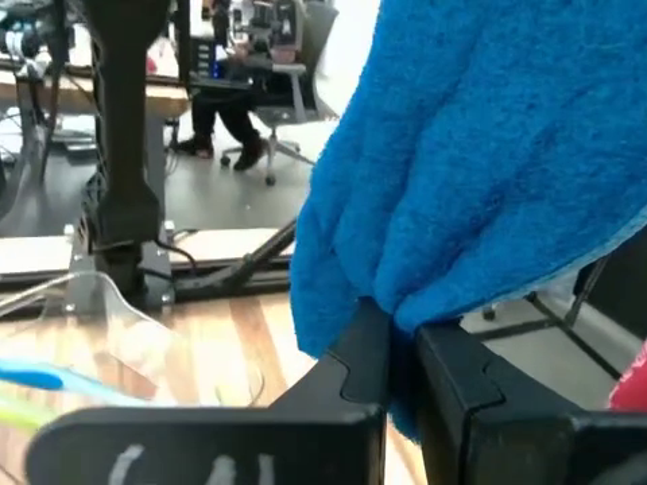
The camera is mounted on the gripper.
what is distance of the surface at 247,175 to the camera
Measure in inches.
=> The depth is 124 in.
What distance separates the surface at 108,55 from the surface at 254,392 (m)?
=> 0.37 m or so.
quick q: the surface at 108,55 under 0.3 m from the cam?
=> No.
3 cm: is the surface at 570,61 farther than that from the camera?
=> Yes.
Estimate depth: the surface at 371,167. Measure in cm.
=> About 10 cm from the camera.
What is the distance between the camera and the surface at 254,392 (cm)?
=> Depth: 51 cm.
